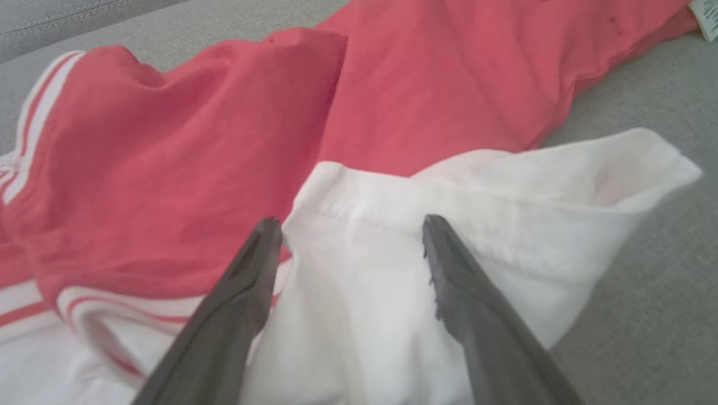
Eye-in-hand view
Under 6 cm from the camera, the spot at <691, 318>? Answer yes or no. no
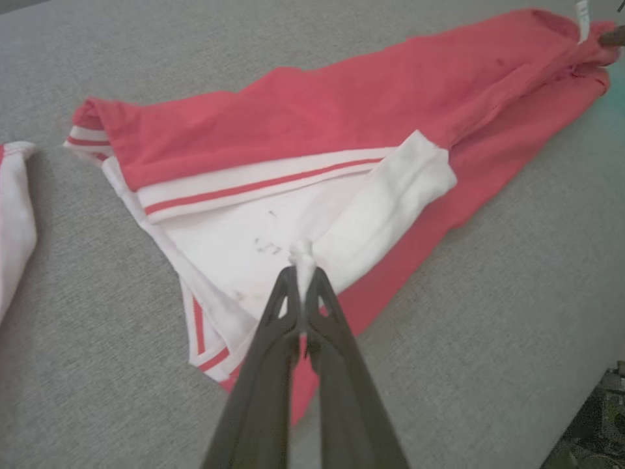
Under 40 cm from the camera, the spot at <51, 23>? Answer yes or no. yes
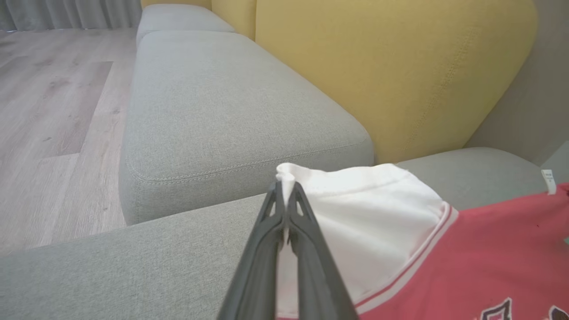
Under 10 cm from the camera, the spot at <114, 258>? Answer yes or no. no
